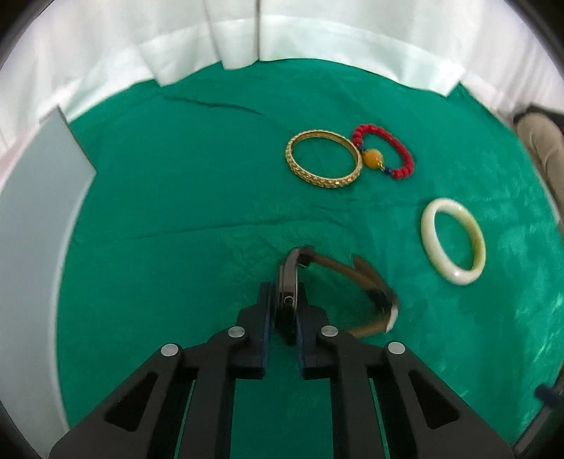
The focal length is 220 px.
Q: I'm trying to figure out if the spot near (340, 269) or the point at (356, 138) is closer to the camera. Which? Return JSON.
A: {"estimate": "spot near (340, 269)"}
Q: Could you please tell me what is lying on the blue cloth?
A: The cloth is green, with bracelets on it.
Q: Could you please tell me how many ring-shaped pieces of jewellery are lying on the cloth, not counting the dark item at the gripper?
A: There are three ring-shaped pieces of jewellery.
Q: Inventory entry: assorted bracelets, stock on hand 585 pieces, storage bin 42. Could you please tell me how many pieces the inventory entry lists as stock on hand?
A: The entry lists 585 pieces in stock.
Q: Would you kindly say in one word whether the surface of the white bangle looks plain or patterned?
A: Plain
